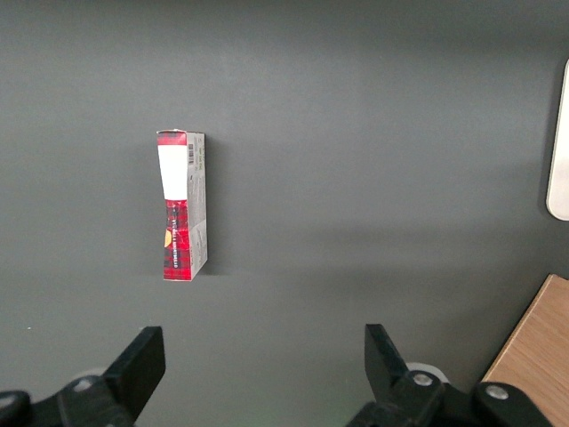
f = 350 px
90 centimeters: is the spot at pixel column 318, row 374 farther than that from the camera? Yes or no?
No.
